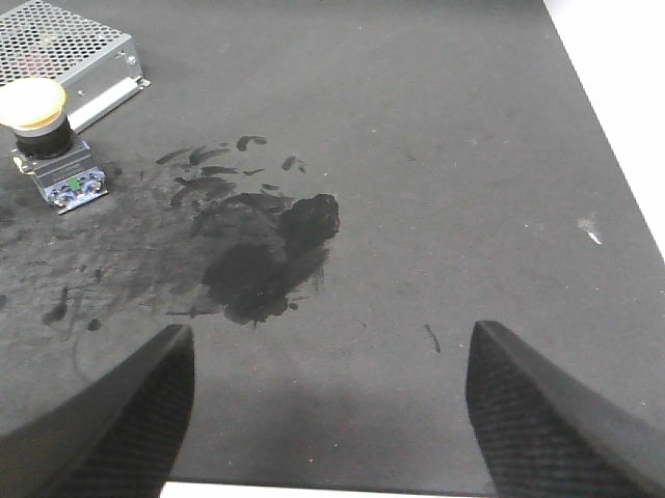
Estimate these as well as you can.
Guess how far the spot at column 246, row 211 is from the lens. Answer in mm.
Close to 335 millimeters.
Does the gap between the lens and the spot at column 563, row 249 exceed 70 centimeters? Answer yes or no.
no
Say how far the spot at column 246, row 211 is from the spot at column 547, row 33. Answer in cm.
About 34.5 centimeters apart.
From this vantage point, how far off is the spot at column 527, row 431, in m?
Its depth is about 0.091 meters.
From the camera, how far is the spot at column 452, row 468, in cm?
Looks like 23.9 centimeters.
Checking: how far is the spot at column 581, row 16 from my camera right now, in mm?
It's about 445 millimeters away.
